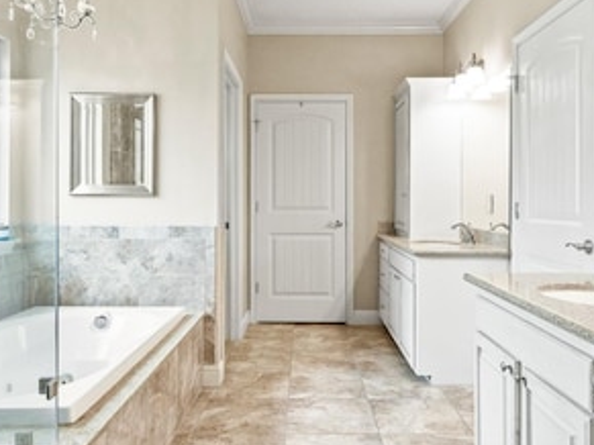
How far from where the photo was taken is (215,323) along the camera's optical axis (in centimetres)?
359

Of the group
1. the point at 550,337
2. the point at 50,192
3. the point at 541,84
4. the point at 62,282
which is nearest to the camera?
the point at 550,337

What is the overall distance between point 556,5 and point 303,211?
2894 mm

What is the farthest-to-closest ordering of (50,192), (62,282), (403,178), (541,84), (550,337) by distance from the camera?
(403,178)
(62,282)
(541,84)
(50,192)
(550,337)

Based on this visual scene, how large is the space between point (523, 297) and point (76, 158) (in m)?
2.74

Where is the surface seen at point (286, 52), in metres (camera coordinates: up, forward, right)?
(1.52, 5.26, -0.09)

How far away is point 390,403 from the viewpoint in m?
3.33

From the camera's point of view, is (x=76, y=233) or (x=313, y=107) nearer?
(x=76, y=233)

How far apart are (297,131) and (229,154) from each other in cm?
89

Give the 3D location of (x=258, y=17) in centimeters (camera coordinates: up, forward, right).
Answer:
(175, 504, -33)

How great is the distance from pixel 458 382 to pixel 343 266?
184 cm

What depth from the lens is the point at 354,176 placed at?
5.29 m

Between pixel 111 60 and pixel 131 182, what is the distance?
75cm

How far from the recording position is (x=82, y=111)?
11.7ft

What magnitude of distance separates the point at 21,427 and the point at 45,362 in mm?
255

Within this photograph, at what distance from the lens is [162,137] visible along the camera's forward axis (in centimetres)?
358

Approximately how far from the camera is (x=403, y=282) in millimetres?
4120

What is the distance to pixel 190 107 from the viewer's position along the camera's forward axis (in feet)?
11.7

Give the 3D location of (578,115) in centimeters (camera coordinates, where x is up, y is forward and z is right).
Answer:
(46, 256, 121)

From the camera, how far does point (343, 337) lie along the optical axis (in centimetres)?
482

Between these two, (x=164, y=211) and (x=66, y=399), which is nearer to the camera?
(x=66, y=399)

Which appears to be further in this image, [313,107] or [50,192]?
[313,107]

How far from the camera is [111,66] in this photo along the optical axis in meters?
3.57
